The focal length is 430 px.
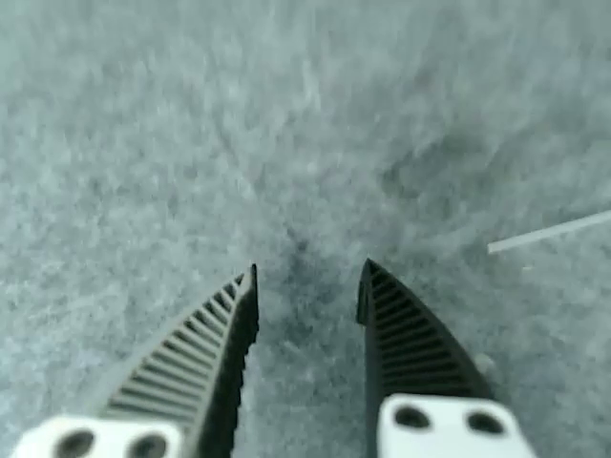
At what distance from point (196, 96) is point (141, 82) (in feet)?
0.07

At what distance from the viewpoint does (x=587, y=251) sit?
0.486 feet

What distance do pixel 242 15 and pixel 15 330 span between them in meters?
0.14

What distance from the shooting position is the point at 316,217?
15.3 cm

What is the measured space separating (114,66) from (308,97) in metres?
0.08

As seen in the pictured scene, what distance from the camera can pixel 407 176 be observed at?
15.6 centimetres

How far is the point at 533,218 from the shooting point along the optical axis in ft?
0.50

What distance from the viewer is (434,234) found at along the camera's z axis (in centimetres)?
15.0

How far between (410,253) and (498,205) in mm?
36

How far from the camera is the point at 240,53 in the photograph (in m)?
0.17

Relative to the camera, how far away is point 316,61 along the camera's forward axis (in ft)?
0.56

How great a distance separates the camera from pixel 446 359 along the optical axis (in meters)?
0.09

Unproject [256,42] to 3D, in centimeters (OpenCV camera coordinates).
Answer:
(-1.9, -7.6, 17.3)

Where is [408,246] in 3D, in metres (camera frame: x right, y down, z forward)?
(0.036, 0.005, 0.149)

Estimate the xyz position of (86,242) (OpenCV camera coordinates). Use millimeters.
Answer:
(-77, 3, 153)

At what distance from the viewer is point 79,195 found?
15.7 cm

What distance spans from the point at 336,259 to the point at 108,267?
3.13 inches

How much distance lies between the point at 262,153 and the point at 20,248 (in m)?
0.09
